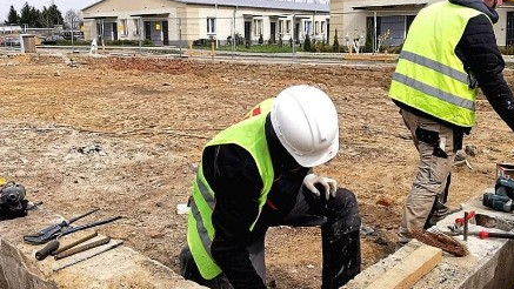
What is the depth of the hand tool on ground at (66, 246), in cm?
253.6
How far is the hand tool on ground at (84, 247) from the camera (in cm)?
259.2
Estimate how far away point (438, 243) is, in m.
2.414
